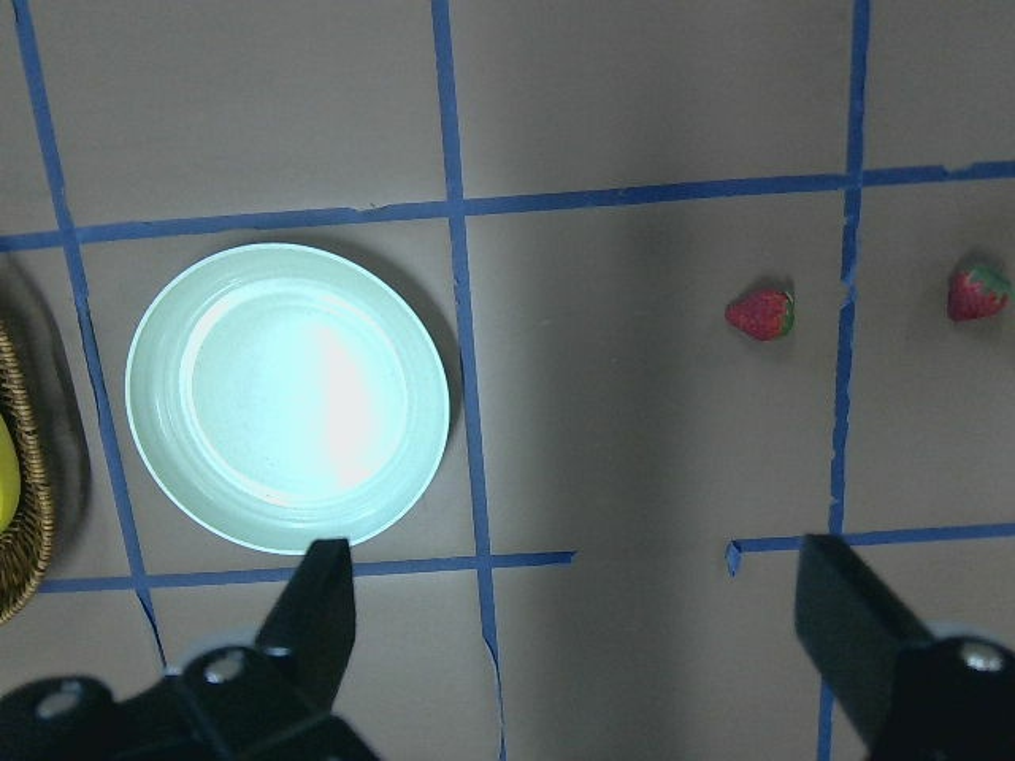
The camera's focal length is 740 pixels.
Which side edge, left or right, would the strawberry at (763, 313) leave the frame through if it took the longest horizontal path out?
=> Left.
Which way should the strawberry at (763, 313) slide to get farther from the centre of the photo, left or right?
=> Right.
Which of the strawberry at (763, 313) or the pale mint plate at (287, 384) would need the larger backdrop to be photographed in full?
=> The pale mint plate.
